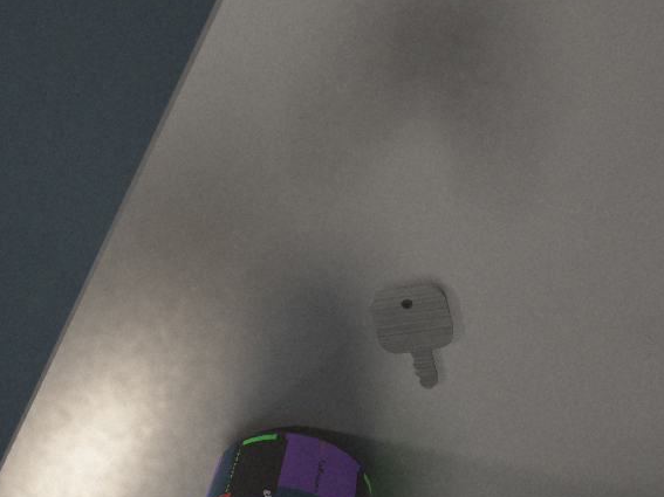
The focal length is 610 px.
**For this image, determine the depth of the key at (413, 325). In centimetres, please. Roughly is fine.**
The depth is 21 cm.

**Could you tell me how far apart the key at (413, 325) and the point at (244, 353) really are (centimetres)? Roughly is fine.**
roughly 7 cm

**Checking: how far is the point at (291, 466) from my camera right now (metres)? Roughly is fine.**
Close to 0.23 m.

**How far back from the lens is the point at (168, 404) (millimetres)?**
Maybe 247 mm.

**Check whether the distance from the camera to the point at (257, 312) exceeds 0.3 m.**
No.

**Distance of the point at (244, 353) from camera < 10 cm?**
No.

